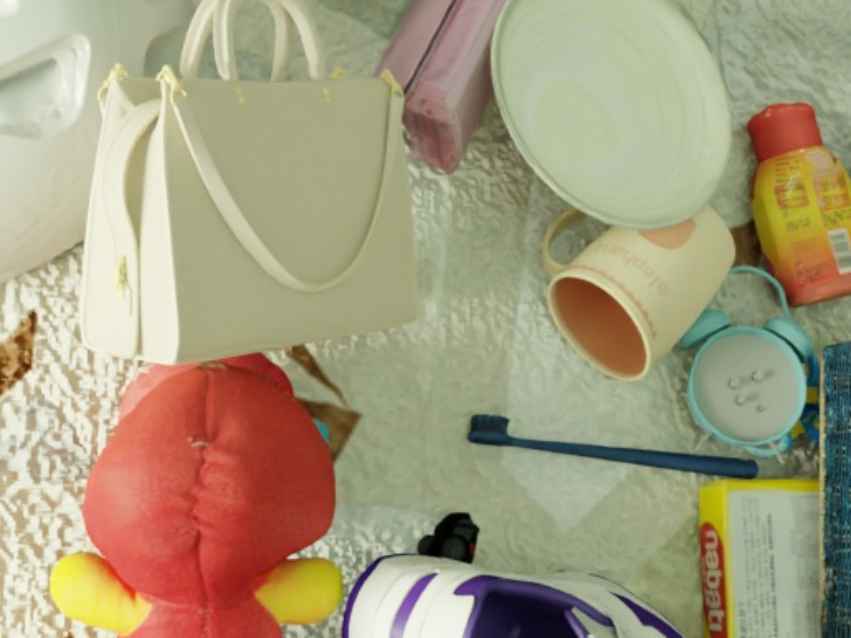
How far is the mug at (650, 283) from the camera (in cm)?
95.0
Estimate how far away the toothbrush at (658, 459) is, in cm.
94.0
